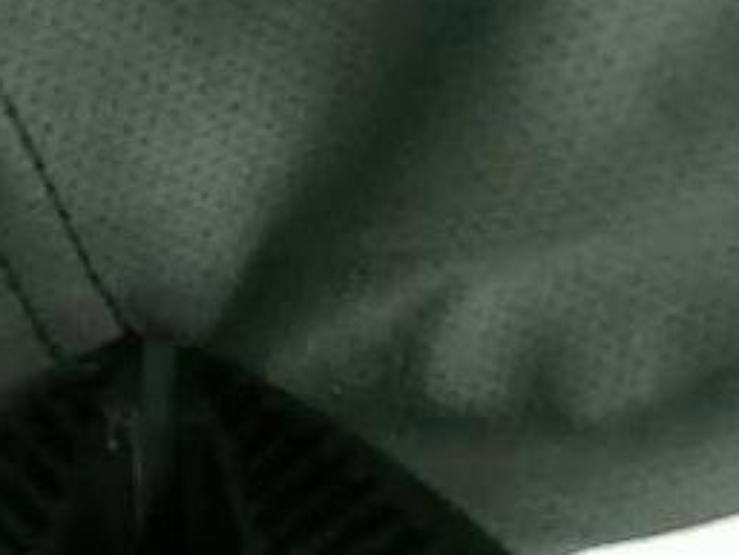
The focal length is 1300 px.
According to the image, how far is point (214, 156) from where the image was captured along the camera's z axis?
115 mm

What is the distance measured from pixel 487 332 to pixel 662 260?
1.7 centimetres

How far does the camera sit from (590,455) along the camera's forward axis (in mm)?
124

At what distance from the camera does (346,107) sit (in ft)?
0.379

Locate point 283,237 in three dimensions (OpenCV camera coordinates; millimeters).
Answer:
(-8, -4, 119)

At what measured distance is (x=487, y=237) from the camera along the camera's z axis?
0.118 m

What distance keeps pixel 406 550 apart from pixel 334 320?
0.089 ft

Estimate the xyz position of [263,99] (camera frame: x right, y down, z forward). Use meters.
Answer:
(-0.009, -0.016, 0.114)

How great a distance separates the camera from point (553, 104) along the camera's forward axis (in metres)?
0.113

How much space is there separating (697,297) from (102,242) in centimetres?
5.4

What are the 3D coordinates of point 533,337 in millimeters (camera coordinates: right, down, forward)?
(15, 5, 121)

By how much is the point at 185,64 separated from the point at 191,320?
2.4 centimetres

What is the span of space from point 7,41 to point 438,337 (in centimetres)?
4.7

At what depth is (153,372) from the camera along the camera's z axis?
4.71 inches

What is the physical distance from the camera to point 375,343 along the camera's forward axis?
0.120 meters

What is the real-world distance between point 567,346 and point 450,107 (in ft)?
0.081

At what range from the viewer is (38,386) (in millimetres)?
113

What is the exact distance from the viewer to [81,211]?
0.376ft
